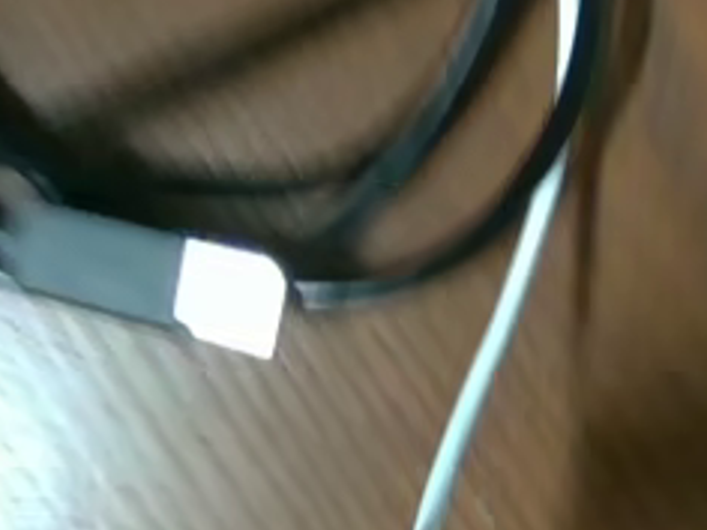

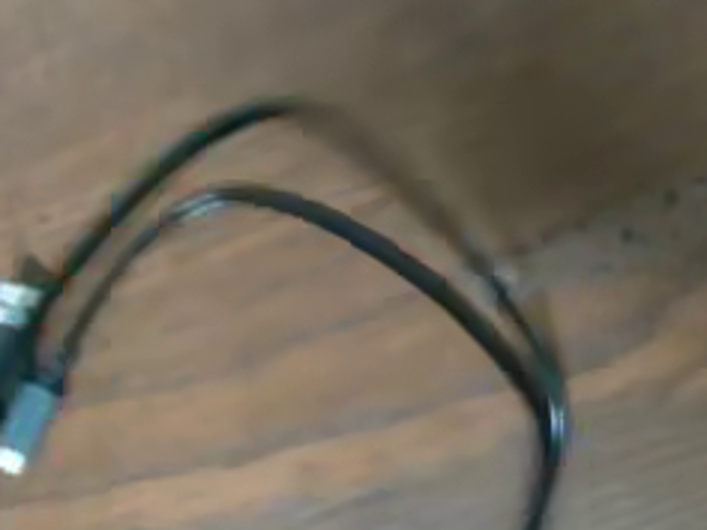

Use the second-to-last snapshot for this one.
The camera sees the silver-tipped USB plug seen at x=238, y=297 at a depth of fourteen centimetres.
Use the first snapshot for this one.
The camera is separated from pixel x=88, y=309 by fifteen centimetres.
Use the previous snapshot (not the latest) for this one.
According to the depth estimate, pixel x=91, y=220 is fourteen centimetres from the camera.
